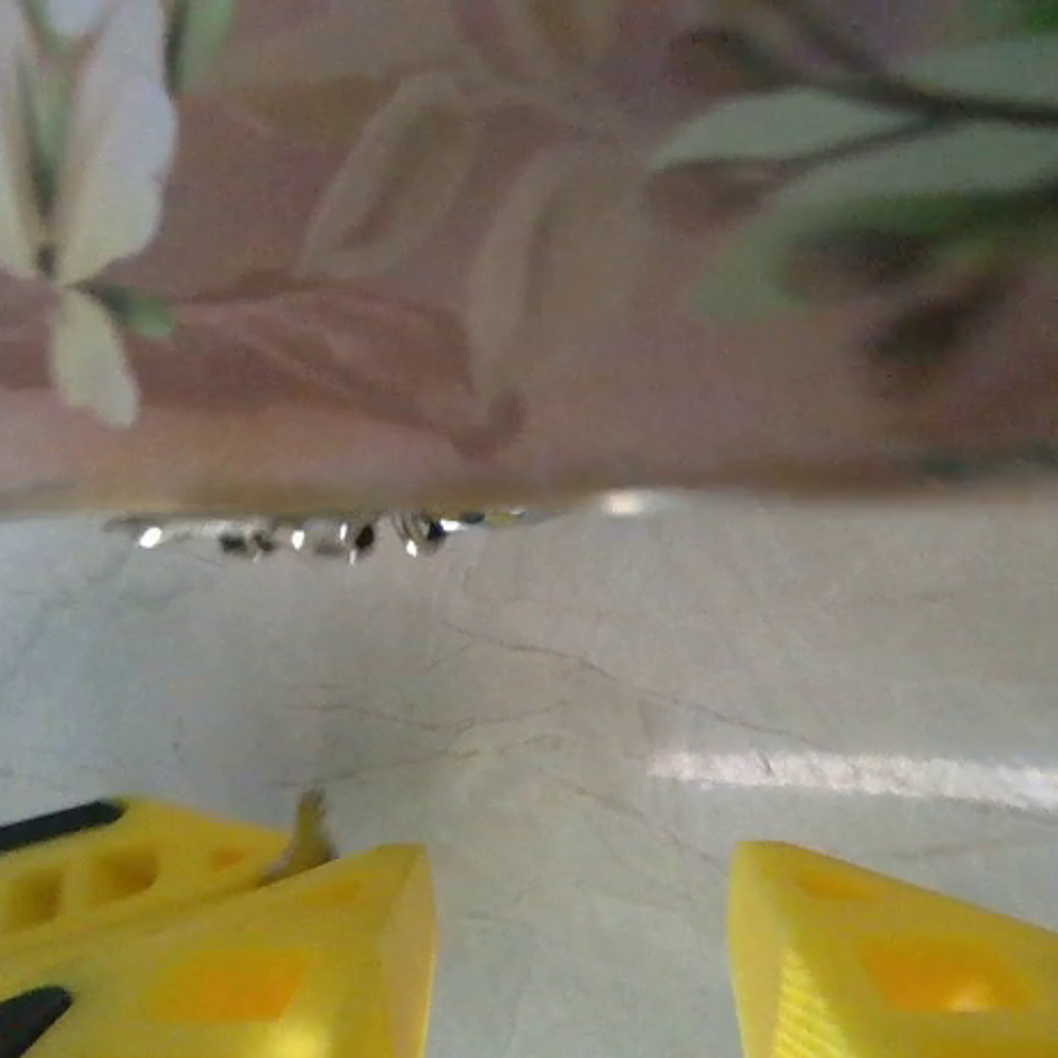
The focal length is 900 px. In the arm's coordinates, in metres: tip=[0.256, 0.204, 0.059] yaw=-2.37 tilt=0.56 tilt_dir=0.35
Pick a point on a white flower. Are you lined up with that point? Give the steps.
White flower: at (49, 149)
Going straight down, the gripper lands at: (741, 713)
Error right in the picture ≈ -0.017 m
Error up in the picture ≈ 0.068 m
Picture right, in the arm's axes = (cos(yaw), sin(yaw)) = (cos(-2.37), sin(-2.37)) = (-0.717, -0.697)
Picture up, in the arm's axes = (-sin(yaw), cos(yaw)) = (0.697, -0.717)
Move = error right * picture right + error up * picture up = -0.017 * (-0.717, -0.697) + 0.068 * (0.697, -0.717) = (0.060, -0.037) m
Goal = tip + move = (0.256, 0.204) + (0.060, -0.037) = (0.316, 0.167) m
Distance to move = sqrt(0.060^2 + (-0.037)^2) = 0.070 m
Lined up (within 0.02 m)? 0.070 >= 0.02, so no
